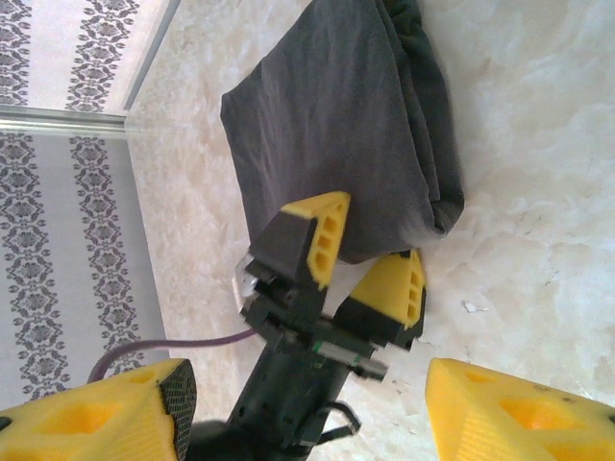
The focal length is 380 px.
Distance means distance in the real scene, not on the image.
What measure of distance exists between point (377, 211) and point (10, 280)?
740 mm

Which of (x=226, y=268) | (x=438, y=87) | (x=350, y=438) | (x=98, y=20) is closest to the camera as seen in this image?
(x=438, y=87)

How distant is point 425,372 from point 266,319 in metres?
0.150

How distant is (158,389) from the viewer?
2.92 inches

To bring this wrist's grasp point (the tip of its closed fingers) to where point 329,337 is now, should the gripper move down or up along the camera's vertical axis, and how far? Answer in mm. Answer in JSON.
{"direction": "down", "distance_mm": 22}

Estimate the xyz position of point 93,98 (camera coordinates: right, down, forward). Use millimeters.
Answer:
(-437, -278, 764)

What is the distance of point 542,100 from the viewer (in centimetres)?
20.9

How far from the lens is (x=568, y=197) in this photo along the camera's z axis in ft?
0.669

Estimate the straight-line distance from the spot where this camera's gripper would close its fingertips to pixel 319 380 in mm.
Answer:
136

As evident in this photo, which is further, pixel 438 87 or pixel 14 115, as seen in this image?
pixel 14 115

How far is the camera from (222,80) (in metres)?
0.477

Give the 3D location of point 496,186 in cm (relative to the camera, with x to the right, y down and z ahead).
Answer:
(11.7, -3.0, 23.3)

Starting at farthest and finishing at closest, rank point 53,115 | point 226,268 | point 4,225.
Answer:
point 53,115, point 4,225, point 226,268

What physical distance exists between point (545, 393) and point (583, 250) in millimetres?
168

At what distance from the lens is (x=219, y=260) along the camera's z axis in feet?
1.765

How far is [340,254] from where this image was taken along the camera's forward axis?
27.8cm

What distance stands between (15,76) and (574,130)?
0.826 meters

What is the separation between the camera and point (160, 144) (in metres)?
0.666

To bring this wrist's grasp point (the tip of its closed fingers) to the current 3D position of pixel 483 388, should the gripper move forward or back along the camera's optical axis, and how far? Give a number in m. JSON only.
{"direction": "back", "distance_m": 0.020}

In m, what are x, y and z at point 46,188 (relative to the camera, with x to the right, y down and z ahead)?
(-0.527, -0.093, 0.754)

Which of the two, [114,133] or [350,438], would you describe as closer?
[350,438]

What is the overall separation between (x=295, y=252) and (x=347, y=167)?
0.086 meters

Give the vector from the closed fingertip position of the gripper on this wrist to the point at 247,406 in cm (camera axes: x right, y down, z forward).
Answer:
(-3.7, 6.7, 13.1)

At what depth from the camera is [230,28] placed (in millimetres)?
450

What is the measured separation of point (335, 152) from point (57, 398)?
0.226 m

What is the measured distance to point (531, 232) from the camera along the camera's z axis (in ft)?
0.722

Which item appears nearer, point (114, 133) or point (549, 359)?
point (549, 359)
